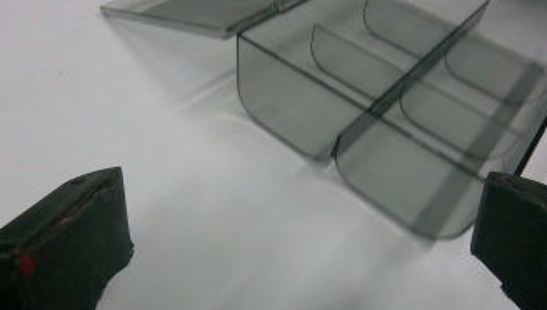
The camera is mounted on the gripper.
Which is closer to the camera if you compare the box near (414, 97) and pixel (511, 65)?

box near (414, 97)

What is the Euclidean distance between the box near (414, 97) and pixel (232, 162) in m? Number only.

0.111

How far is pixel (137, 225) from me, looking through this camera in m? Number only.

0.147

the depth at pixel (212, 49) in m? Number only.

0.228

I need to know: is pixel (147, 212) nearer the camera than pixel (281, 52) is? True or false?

true

